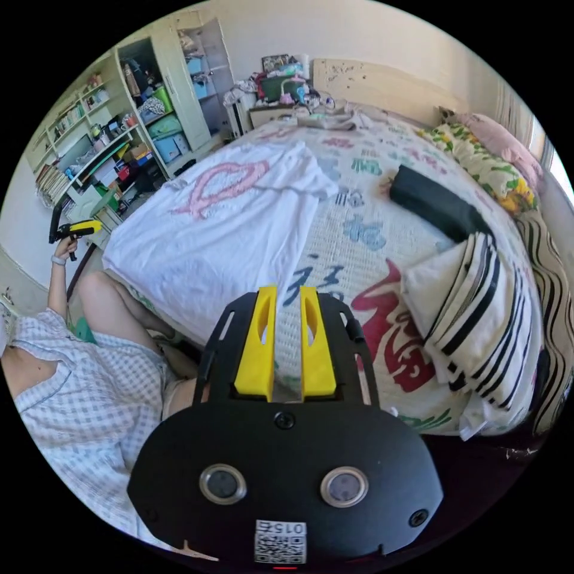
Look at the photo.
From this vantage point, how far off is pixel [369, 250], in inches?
9.5
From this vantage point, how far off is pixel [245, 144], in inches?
19.3
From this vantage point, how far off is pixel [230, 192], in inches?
13.4
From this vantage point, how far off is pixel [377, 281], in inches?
8.7
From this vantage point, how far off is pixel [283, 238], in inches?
10.6
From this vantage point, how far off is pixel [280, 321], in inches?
8.4
